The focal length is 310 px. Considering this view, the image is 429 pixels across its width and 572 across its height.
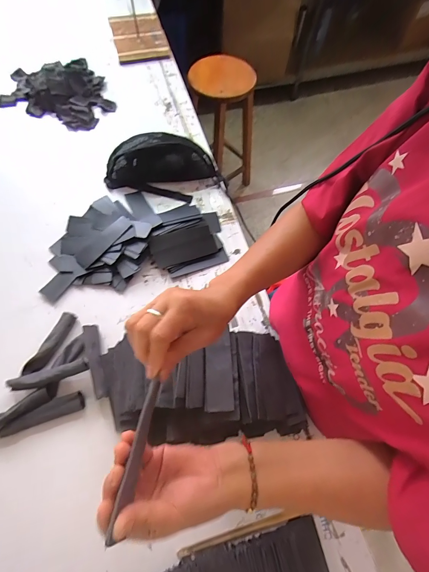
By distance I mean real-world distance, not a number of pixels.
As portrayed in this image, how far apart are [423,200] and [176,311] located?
9.01 inches

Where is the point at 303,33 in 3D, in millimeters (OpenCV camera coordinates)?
(558, -1585, 1942)

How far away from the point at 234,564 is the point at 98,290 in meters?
0.56

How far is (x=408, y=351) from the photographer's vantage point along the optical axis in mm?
242

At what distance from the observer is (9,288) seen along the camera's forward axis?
28.21 inches

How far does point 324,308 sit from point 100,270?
53.8 cm

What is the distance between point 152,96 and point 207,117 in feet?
3.73

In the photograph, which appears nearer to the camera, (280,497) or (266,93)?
(280,497)

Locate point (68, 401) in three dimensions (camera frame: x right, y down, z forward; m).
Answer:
(-0.279, 0.220, 0.589)

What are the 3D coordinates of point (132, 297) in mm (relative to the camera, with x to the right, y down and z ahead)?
(-187, 27, 707)

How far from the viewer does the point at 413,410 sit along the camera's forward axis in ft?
0.81

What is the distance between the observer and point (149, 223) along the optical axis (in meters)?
0.75

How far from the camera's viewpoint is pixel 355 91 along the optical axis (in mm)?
2203

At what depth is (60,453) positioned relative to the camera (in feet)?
1.89

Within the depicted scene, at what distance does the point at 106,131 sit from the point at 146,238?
513 mm

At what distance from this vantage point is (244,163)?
5.830 feet

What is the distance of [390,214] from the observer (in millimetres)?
264

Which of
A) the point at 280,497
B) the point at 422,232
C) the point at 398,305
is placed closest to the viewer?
the point at 422,232

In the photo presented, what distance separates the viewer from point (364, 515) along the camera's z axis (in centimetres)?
32.3

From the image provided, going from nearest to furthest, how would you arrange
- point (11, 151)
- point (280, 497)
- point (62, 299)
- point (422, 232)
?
1. point (422, 232)
2. point (280, 497)
3. point (62, 299)
4. point (11, 151)

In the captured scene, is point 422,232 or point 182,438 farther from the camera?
point 182,438

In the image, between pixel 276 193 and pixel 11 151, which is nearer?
pixel 11 151

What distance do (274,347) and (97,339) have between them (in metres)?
0.36
